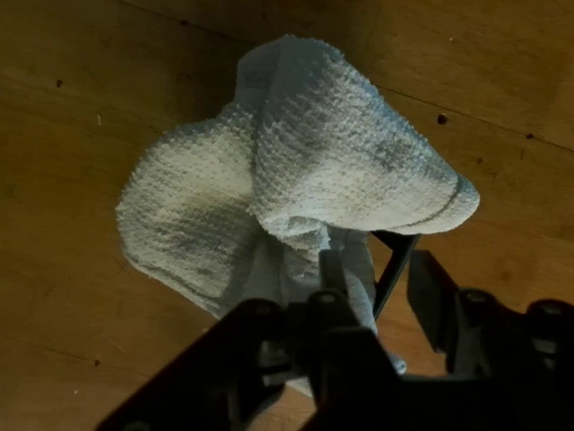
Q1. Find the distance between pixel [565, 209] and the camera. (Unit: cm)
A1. 38.3 cm

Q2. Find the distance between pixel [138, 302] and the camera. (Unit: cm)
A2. 39.2 cm

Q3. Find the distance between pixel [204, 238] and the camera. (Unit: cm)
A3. 21.1 cm

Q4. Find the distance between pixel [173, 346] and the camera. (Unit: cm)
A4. 39.8 cm

